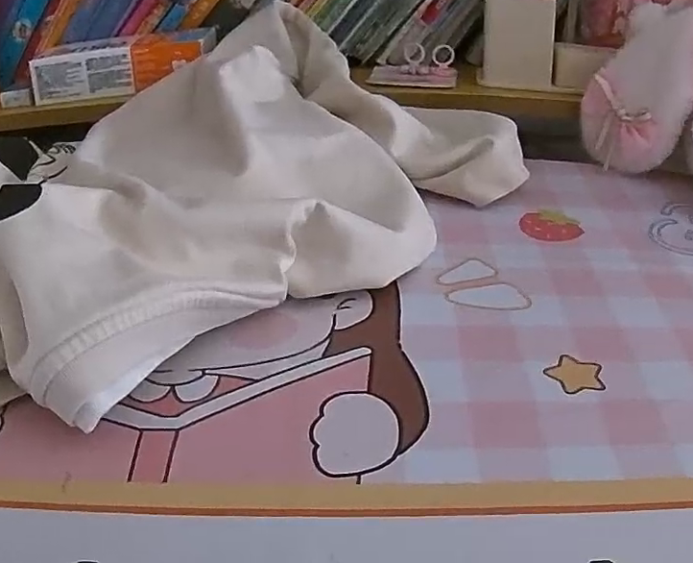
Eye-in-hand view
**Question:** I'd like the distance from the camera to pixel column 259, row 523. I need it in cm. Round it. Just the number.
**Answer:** 22

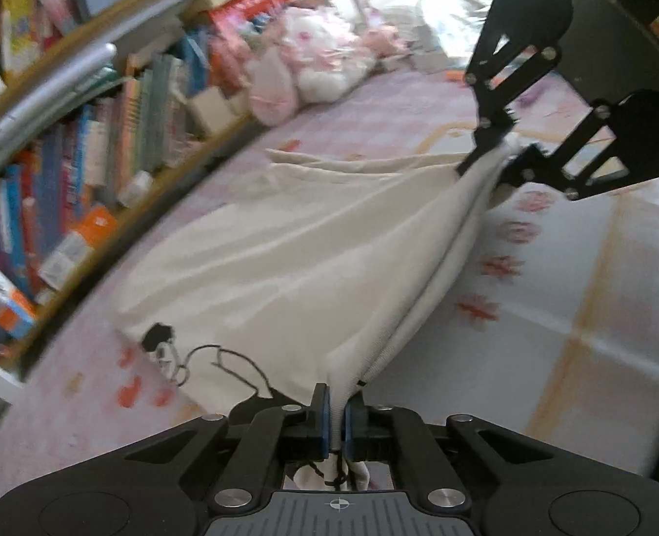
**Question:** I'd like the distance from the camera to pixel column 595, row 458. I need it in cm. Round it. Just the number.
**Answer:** 12

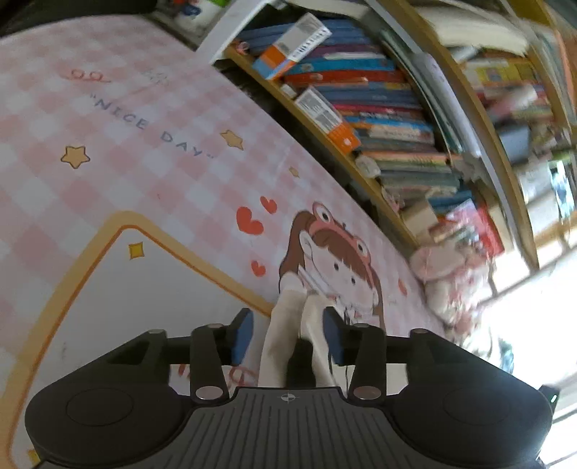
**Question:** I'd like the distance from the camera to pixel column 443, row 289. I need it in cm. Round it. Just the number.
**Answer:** 54

